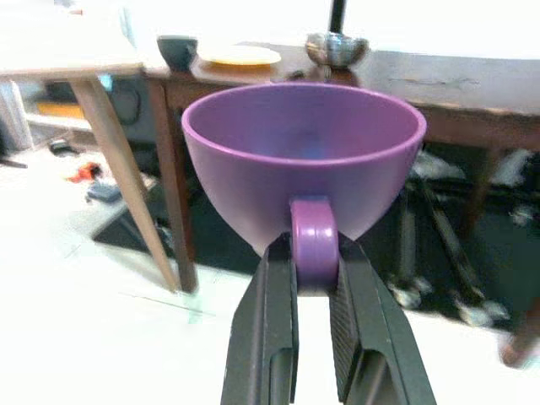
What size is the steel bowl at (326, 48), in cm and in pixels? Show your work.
Physical size ≈ 13.7 cm
Edge pixels: (305, 45), (363, 55)
Size in pixels = √((363 − 305)² + (55 − 45)²) = 59 px
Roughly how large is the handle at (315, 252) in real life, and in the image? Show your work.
Physical size ≈ 2.7 cm
Edge pixels: (313, 198), (317, 291)
Size in pixels = √((317 − 313)² + (291 − 198)²) = 93 px
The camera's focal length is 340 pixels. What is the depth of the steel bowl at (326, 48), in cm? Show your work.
Distance = focal length × physical size ÷ size in pixels = 340 × 13.7 ÷ 59 = 78.9 cm
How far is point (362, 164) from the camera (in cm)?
10.0
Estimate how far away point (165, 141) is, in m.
0.777
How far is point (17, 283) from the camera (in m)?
1.049
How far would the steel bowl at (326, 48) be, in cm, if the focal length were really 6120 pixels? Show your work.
Distance = focal length × physical size ÷ size in pixels = 6120 × 13.7 ÷ 59 = 1421.1 cm
